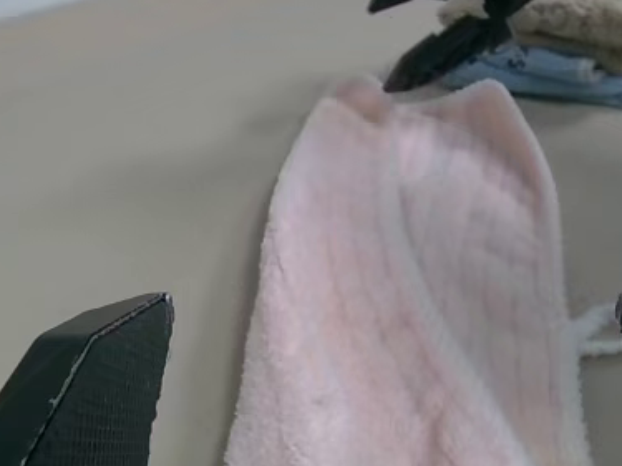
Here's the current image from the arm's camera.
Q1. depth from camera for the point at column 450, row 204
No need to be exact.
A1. 342 millimeters or so.

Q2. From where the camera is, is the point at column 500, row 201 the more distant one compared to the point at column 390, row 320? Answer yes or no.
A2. Yes

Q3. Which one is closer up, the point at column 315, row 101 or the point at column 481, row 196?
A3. The closer one is the point at column 481, row 196.

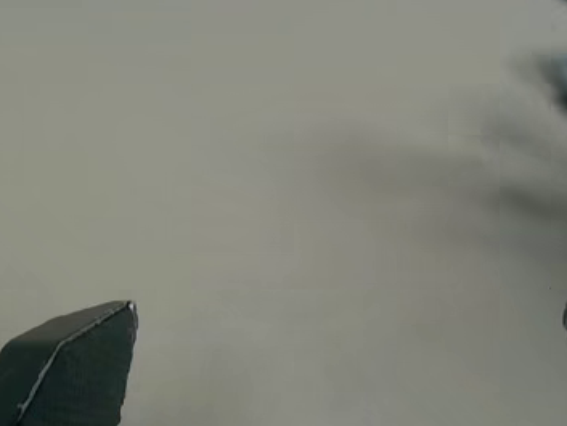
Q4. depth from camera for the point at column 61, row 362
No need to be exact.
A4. 73 millimeters or so.

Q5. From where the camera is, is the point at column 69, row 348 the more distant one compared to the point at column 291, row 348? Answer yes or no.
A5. No

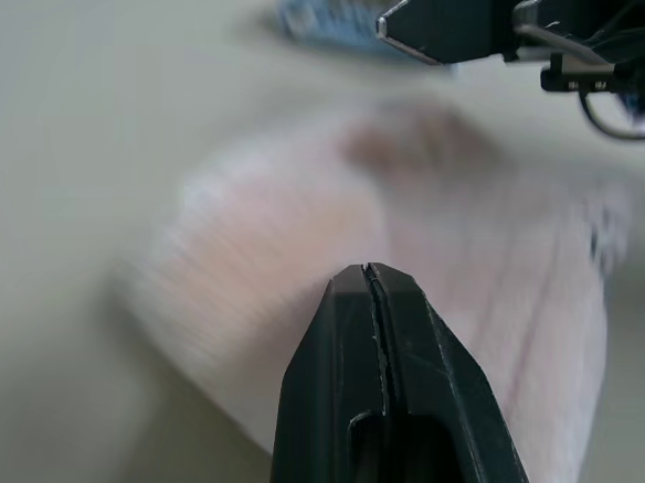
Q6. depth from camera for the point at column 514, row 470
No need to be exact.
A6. 53 millimeters or so.

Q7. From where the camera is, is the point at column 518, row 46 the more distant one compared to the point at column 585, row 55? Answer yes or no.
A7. Yes

